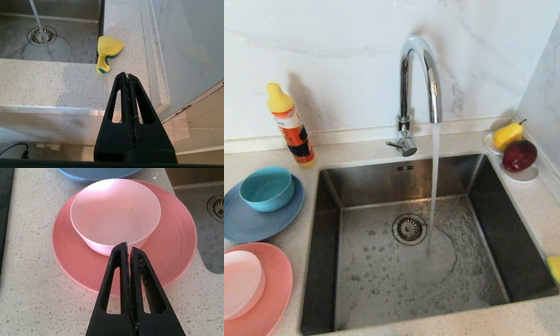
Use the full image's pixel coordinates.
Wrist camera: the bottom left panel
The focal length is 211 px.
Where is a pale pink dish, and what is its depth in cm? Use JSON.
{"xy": [115, 213], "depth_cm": 30.7}
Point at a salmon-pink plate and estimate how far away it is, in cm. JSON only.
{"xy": [173, 251], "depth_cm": 26.8}
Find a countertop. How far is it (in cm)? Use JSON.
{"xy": [43, 322], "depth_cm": 24.6}
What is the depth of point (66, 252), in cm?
27.0
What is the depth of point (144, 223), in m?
0.289
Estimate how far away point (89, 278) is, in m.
0.251
